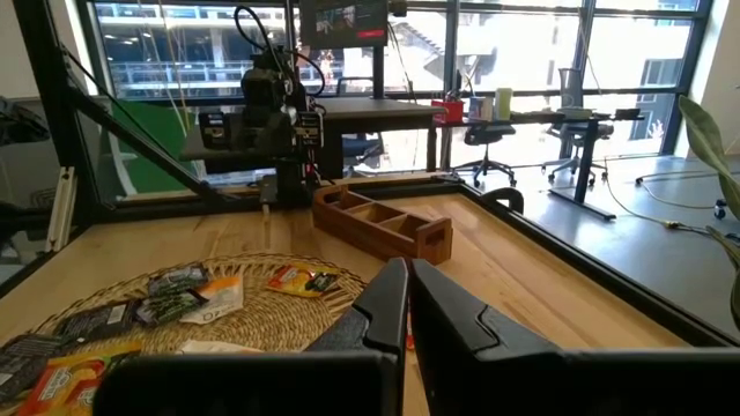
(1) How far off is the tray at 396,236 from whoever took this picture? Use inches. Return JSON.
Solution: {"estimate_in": 20}
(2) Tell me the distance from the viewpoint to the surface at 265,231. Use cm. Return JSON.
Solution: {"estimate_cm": 63}
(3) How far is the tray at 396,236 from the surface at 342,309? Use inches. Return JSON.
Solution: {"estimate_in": 5}
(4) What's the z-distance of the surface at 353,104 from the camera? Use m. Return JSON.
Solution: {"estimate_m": 1.31}
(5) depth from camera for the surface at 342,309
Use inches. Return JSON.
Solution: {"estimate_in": 16}
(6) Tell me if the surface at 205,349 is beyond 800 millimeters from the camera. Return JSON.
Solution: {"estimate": false}
